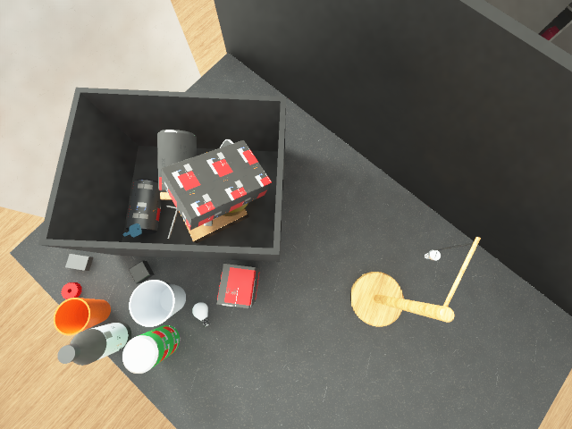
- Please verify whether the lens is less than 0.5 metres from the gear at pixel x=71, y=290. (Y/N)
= N
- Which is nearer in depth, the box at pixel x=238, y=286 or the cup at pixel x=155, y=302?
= box
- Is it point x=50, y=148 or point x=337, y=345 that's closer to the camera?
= point x=337, y=345
